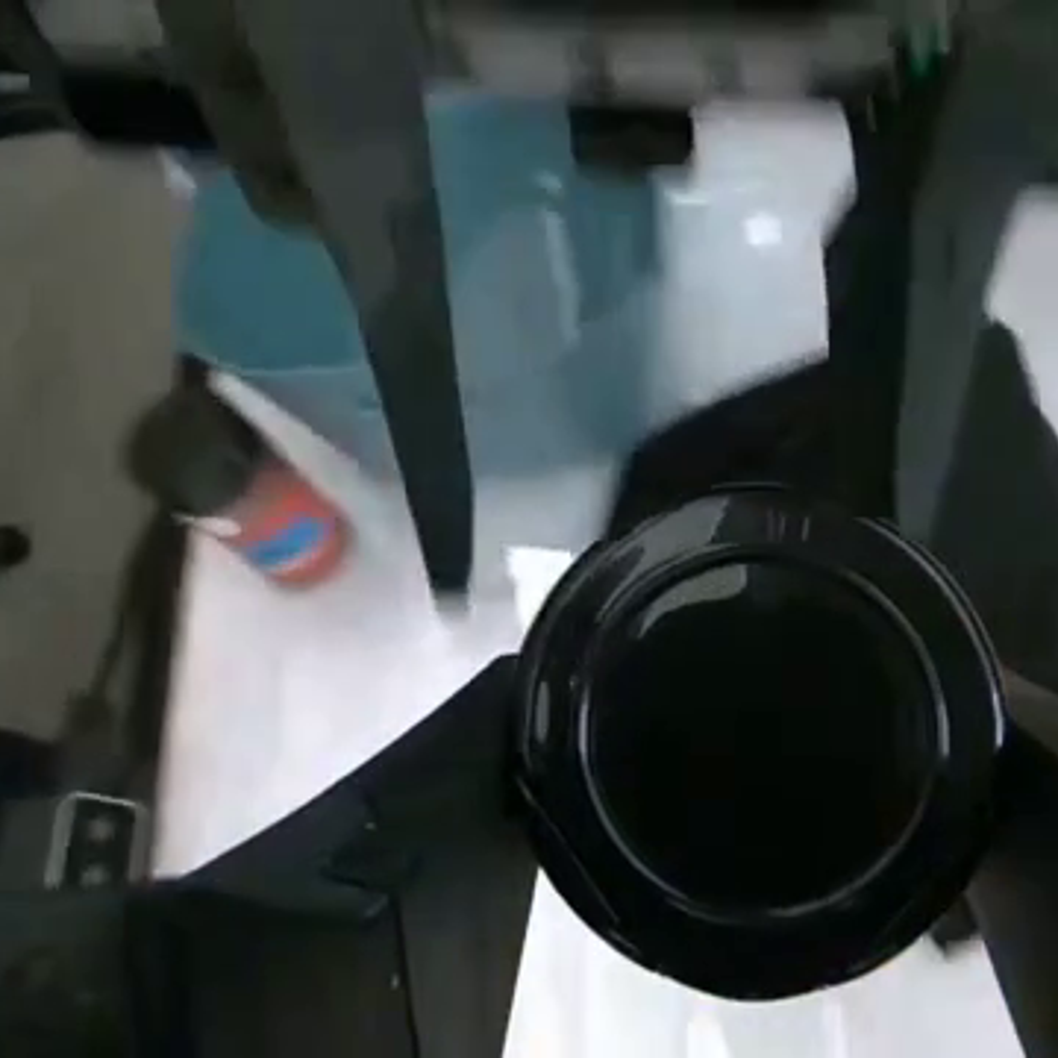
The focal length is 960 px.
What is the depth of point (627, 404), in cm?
39.8
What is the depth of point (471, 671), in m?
0.41
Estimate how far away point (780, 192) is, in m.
0.49
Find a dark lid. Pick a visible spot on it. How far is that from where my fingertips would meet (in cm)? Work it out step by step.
Where the fingertips would meet: pixel (748, 696), depth ≈ 10.9 cm
Dark lid: pixel (762, 721), depth ≈ 8.2 cm
Forward = object depth - fingertip depth = 8.2 - 10.9 = -2.7 cm
Right of the fingertips ≈ -0.1 cm
Down from the fingertips ≈ -0.2 cm
Straight-line distance = sqrt(forward^2 + right^2 + down^2) = sqrt((-2.7)^2 + (-0.1)^2 + (-0.2)^2) = 2.7 cm
